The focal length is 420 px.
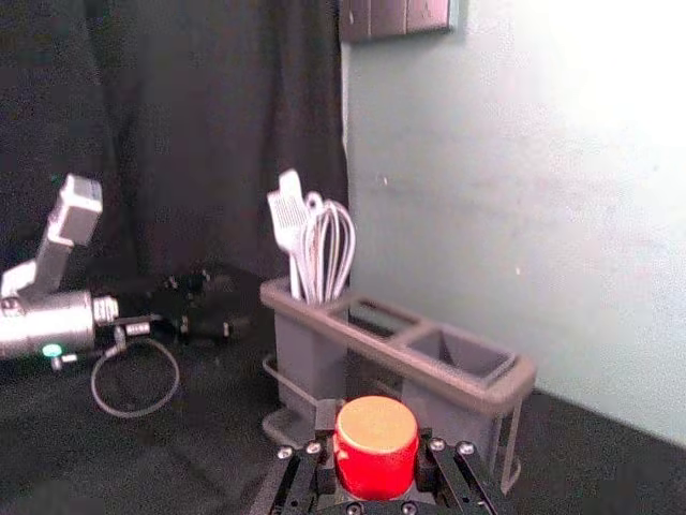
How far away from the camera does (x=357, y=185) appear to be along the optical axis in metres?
1.03

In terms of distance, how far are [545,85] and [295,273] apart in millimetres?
579

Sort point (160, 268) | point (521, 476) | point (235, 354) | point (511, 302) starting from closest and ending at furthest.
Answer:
point (521, 476) → point (235, 354) → point (511, 302) → point (160, 268)

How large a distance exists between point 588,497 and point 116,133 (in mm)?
874

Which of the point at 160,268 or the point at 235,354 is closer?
the point at 235,354

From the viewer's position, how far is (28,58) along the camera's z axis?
660mm

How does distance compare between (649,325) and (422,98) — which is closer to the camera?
(649,325)

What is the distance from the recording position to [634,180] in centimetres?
65.2

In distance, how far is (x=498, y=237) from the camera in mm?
819

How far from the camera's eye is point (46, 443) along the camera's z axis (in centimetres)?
41.6

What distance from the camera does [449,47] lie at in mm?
794

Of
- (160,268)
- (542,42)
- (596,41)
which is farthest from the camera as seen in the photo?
(160,268)

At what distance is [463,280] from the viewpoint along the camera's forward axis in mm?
893

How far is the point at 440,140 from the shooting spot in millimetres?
854

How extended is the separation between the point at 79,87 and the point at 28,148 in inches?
5.20

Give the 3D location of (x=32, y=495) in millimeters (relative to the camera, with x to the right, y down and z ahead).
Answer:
(-269, 205, 364)

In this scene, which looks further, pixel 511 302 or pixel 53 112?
pixel 511 302

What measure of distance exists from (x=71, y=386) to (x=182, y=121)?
21.48 inches

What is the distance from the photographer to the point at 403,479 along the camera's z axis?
129mm

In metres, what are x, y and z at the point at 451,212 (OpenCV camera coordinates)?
(0.227, -0.094, 0.874)

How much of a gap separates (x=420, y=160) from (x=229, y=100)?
417mm

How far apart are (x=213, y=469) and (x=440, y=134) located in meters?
0.72

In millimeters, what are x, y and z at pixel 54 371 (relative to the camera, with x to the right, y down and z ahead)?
(-357, 140, 518)
